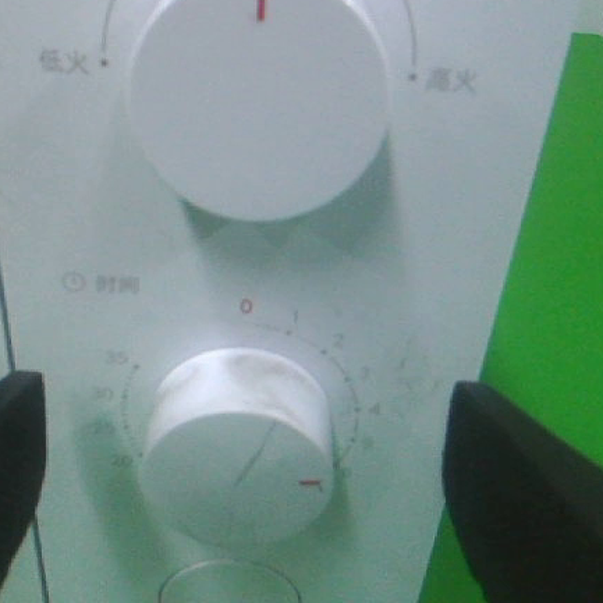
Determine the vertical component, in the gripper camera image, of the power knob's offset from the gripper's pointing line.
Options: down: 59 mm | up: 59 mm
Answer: up: 59 mm
